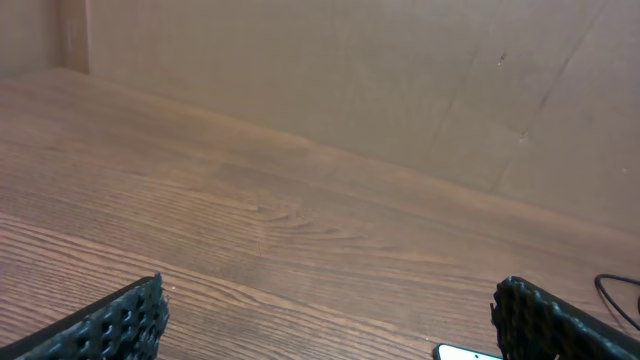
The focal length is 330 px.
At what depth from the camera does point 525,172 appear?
0.611 m

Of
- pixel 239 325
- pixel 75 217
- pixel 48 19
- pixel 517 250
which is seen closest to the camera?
pixel 239 325

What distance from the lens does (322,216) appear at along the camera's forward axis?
16.64 inches

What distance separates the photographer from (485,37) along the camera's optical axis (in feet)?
1.714

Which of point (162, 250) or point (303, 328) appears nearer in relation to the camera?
point (303, 328)

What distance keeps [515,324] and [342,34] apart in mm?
539

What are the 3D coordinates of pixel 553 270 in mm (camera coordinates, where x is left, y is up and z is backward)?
(-326, -127, -452)

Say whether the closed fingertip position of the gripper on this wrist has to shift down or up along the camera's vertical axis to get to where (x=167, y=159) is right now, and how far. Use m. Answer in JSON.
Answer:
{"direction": "up", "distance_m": 0.062}

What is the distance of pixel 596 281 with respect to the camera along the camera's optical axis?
45.2 cm

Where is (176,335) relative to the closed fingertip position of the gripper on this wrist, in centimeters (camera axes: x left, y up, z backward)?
(10.9, -8.5, -15.1)

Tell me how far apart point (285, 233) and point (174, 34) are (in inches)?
17.16

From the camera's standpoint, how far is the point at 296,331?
0.900 ft

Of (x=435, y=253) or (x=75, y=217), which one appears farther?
(x=435, y=253)

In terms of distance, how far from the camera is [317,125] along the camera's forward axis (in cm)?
61.6

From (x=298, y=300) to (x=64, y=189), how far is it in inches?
10.99

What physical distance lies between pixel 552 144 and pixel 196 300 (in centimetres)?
63.1

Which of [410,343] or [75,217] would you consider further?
[75,217]

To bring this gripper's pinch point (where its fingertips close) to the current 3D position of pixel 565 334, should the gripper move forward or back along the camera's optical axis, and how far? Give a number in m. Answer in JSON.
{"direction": "back", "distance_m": 0.025}

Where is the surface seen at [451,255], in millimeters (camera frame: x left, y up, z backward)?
(-170, -98, -422)

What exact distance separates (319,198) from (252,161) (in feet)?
0.405

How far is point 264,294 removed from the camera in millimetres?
298

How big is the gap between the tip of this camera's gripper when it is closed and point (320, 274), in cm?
24.9

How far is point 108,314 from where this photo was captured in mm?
68

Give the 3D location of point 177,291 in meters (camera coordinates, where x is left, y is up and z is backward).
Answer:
(0.123, -0.095, -0.277)

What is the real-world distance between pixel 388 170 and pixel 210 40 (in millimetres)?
393

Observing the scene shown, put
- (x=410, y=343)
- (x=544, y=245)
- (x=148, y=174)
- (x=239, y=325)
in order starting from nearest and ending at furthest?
(x=239, y=325)
(x=410, y=343)
(x=148, y=174)
(x=544, y=245)

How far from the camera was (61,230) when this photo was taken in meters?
0.301
